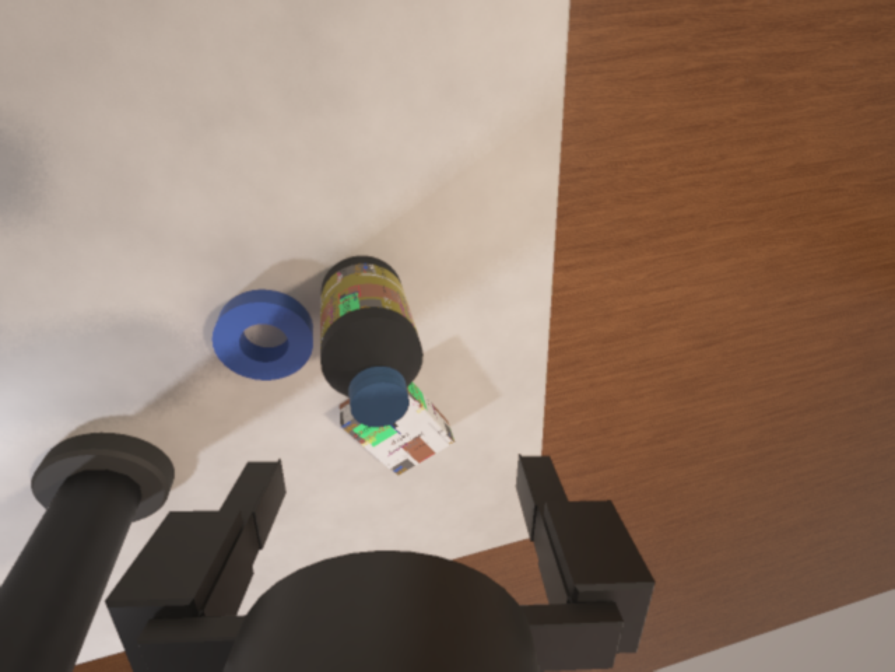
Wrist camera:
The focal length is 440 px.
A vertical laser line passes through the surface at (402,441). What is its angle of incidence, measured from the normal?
0 degrees
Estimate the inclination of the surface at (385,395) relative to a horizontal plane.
0 degrees
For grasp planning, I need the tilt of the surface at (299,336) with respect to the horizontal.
0 degrees
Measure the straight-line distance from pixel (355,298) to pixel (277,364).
10.2 cm
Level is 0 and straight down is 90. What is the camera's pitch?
54 degrees
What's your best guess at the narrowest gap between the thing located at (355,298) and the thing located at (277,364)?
1.2 cm
